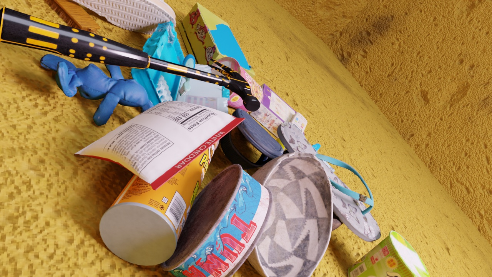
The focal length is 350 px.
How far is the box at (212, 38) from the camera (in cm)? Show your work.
Opposite edges: (195, 4), (254, 75)
Actual size across the line of sight ≈ 22.0 cm
Size in pixels = √((254 - 195)² + (75 - 4)²) = 92 px
Depth = focal length × actual size / size in pixels = 350 × 22.0 / 92 = 83.7 cm
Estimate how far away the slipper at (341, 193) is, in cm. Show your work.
Opposite edges: (290, 122), (376, 239)
Actual size across the line of sight ≈ 25.2 cm
Size in pixels = √((376 - 290)² + (239 - 122)²) = 145 px
Depth = focal length × actual size / size in pixels = 350 × 25.2 / 145 = 60.8 cm
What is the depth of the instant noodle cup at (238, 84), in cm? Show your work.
Opposite edges: (211, 59), (256, 110)
Actual size across the line of sight ≈ 14.6 cm
Size in pixels = √((256 - 211)² + (110 - 59)²) = 68 px
Depth = focal length × actual size / size in pixels = 350 × 14.6 / 68 = 75.1 cm
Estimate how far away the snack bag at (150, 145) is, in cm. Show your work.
Opposite edges: (76, 154), (243, 120)
Actual size across the line of sight ≈ 18.7 cm
Size in pixels = √((243 - 76)² + (154 - 120)²) = 170 px
Depth = focal length × actual size / size in pixels = 350 × 18.7 / 170 = 38.5 cm
